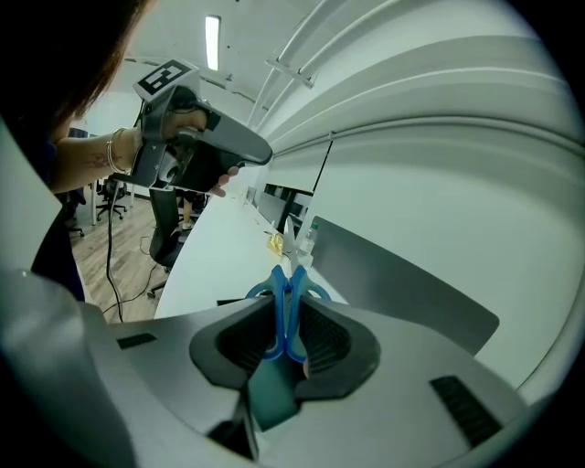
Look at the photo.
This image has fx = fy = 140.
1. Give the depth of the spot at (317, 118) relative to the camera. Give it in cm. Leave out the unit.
109.1
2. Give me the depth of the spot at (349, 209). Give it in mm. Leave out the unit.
903
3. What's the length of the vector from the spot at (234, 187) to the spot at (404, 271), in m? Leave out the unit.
3.396
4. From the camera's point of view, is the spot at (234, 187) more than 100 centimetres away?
Yes.
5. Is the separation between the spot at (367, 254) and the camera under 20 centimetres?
No.
